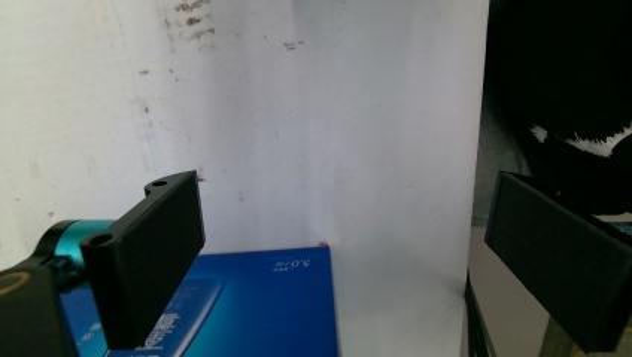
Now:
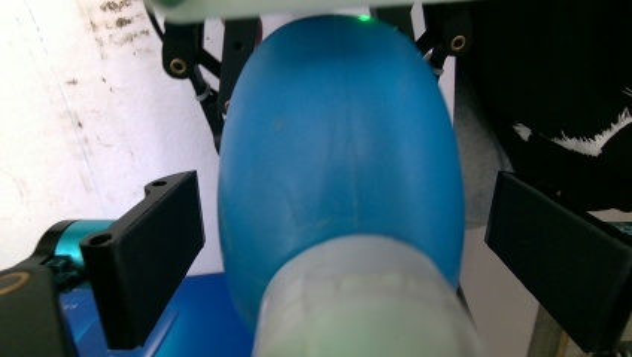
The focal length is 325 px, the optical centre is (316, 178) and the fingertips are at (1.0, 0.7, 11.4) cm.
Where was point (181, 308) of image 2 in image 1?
[226, 280]
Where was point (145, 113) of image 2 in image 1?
[204, 102]
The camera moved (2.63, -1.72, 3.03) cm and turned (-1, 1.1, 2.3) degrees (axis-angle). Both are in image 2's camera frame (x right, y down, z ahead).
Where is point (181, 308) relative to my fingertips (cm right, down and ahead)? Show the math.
Same point in image 1: (226, 280)
Lens distortion: small
With the camera's turn undone = (226, 280) rotated by (1, -1.1, -2.3) degrees = (224, 278)
Disparity in x = 224 − 181 = 43 px
Pixels from centre = 224 − 316 = -92 px
Depth = (focal length × move right − pixels from centre × move ahead) / disparity = (325 × 2.63 − (-92) × 3.03) / 43 = (854.75 − (-278.76)) / 43 = 1133.51 / 43 = 26.4 cm
Right of the camera = (x − centre x) × depth / focal length = (181 − 316) × 26.4 / 325 = -11.0 cm
Down from the camera = (y − centre y) × depth / focal length = (308 − 178) × 26.4 / 325 = 10.6 cm
From the fingertips = (right, down, depth) − fingertips = (-11.0, 10.6, 26.4) − (1.0, 0.7, 11.4) = (-12.0, 9.9, 15.0) cm
If I closed now, would that point be between the fingertips? no
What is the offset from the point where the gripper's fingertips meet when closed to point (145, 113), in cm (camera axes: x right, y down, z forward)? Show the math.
Same point in image 1: (204, 102)
Lens distortion: small
With the camera's turn undone = (204, 102) rotated by (1, -1.1, -2.3) degrees = (193, 100)
Disparity in x = 193 − 145 = 48 px
Pixels from centre = 193 − 316 = -123 px
Depth = (focal length × move right − pixels from centre × move ahead) / disparity = (325 × 2.63 − (-123) × 3.03) / 48 = (854.75 − (-372.69)) / 48 = 1227.44 / 48 = 25.6 cm
Right of the camera ≈ -13.6 cm
Down from the camera ≈ -5.2 cm
From the fingertips = (right, down, depth) − fingertips = (-13.6, -5.2, 25.6) − (1.0, 0.7, 11.4) = (-14.6, -5.9, 14.2) cm
If I closed now, would that point be between the fingertips? no
